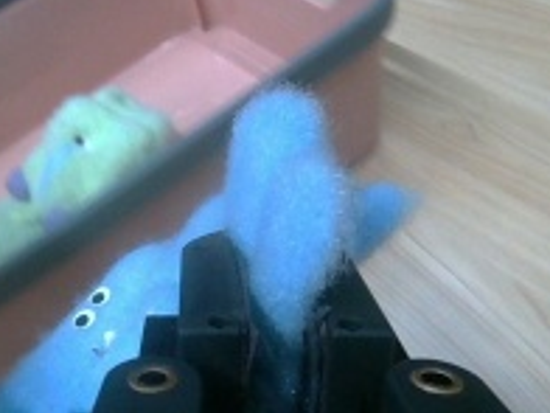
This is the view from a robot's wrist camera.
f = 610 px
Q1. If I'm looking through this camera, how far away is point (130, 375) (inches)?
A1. 2.7

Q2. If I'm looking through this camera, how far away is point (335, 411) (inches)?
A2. 3.1

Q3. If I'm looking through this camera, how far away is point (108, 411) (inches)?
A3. 2.4

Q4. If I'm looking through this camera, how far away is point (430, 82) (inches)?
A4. 13.9

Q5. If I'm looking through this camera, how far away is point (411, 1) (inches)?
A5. 15.8

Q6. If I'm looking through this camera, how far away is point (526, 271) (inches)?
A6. 10.6

